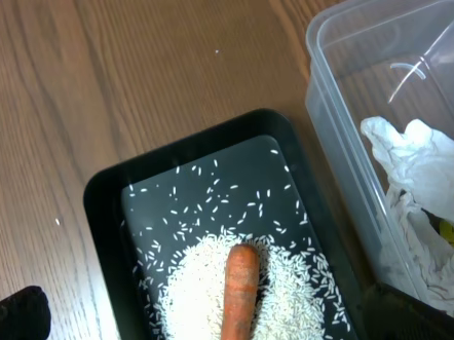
| the carrot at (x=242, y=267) from gripper fingertips (inches) | 7.0 |
| gripper approach distance the black tray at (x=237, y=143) (inches) | 8.9 |
| the black tray side-to-side offset from the fingertips (inches) | 1.3 right |
